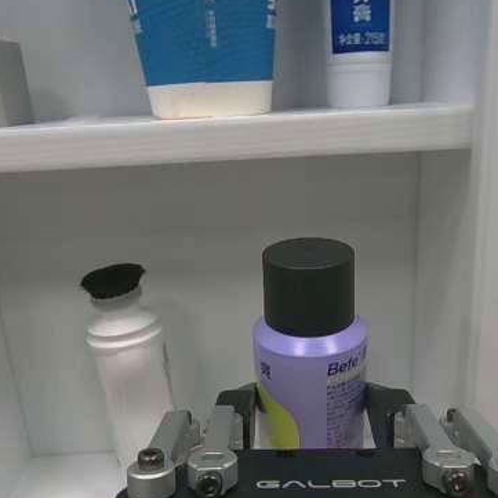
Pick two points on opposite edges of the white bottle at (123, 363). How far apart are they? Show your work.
Physical size ≈ 3.8 cm
Opposite edges: (95, 371), (165, 352)
Size in the image = √((165 - 95)² + (371 - 352)²) = 73 px
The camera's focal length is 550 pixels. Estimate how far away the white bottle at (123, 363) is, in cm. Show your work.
Depth = focal length × physical size / size in the image = 550 × 3.8 / 73 = 28.6 cm
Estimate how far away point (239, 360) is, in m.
0.360
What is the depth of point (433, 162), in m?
0.289
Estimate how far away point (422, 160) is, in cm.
31.4
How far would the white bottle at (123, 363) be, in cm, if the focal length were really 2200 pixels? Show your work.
Depth = focal length × physical size / size in the image = 2200 × 3.8 / 73 = 114.5 cm
